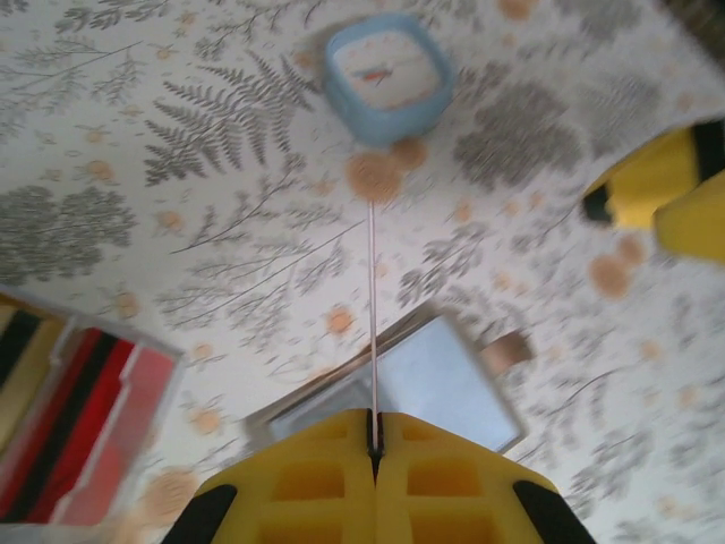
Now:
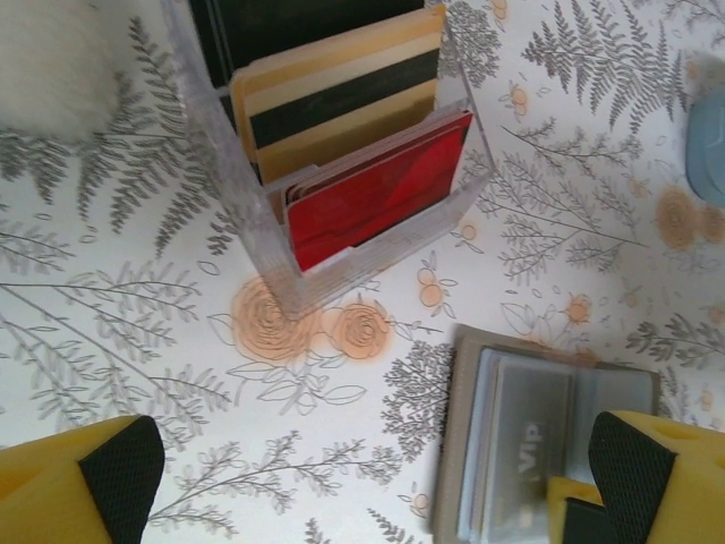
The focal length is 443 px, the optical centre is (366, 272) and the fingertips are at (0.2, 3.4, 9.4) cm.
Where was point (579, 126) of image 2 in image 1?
[236, 190]
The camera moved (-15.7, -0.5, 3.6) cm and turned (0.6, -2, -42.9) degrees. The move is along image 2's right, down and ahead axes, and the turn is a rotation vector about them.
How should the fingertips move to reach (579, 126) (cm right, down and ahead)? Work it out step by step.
In image 1: (236, 190)
Lens distortion: small
With the camera's turn undone = (236, 190) rotated by (-0.6, 2, 42.9) degrees = (339, 134)
Parallax in x = 339 - 579 = -240 px
Pixels from centre = 339 - 366 = -27 px
Depth = (focal length * move right - pixels from centre * move ahead) / parallax = (443 * (-15.7) - (-27) * 3.6) / (-240) = (-6955.1 - (-97.2)) / (-240) = -6857.9 / (-240) = 28.6 cm
Right of the camera ~ 13.9 cm
Down from the camera ~ -9.6 cm
From the fingertips = (right, down, depth) - fingertips = (13.9, -9.6, 28.6) - (0.2, 3.4, 9.4) = (13.7, -13.0, 19.2) cm
Between the fingers? no
